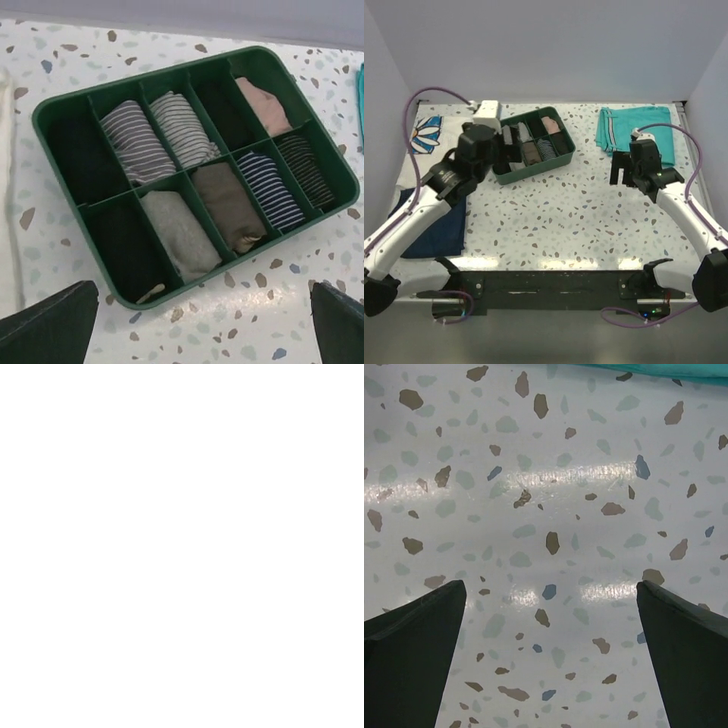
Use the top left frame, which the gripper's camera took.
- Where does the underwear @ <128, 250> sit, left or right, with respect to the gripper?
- Left.
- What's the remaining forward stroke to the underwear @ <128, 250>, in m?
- 0.152 metres.
